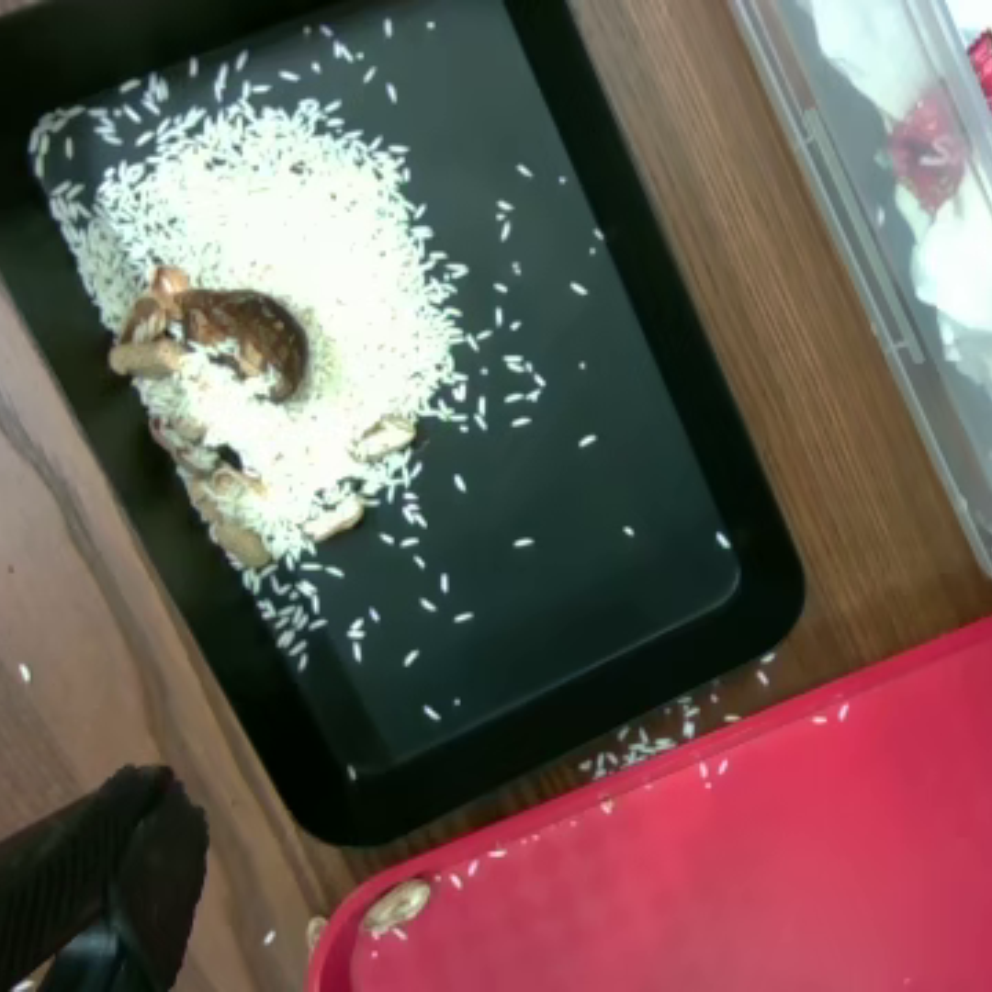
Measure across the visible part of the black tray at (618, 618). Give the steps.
Actual span ~ 19.3 cm
Edge pixels: (109, 470), (646, 201)
Apparent span = sqrt((646 - 109)**2 + (470 - 201)**2) = 601 px
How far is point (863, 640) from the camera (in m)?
0.362
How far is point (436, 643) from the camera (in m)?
0.327
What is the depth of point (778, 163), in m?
0.338
